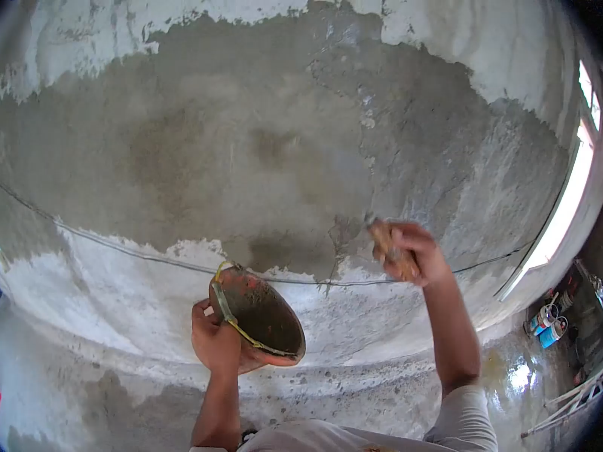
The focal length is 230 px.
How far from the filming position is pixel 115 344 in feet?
3.456

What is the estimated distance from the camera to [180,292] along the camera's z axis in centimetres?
76.7

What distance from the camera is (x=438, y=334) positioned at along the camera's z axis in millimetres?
337

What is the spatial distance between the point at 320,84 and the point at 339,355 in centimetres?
139.7

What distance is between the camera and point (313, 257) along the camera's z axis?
698 mm

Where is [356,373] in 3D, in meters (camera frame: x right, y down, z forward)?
(0.409, 1.033, 1.373)

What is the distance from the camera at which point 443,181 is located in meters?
0.571

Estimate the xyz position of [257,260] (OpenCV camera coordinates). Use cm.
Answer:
(-13.4, 10.3, 69.1)

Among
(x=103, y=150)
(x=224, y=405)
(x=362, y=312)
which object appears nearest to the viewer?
(x=224, y=405)

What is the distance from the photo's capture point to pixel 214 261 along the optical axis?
2.192ft

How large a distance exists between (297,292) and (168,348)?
0.978 metres

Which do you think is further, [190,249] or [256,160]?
[190,249]

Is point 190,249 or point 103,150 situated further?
point 190,249

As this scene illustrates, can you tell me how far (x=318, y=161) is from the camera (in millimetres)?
516

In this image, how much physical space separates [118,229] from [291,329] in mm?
621

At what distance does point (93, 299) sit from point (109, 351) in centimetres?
78.1

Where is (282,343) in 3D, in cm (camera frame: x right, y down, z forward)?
(-5.1, 33.4, 59.9)

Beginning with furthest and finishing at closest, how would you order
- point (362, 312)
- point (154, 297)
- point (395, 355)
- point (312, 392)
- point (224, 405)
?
1. point (395, 355)
2. point (312, 392)
3. point (362, 312)
4. point (154, 297)
5. point (224, 405)

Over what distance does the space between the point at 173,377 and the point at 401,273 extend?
5.464 feet

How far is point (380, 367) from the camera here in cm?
140.4

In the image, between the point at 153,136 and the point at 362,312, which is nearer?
the point at 153,136

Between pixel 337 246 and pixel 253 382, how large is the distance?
3.975 feet

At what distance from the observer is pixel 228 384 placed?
12.66 inches
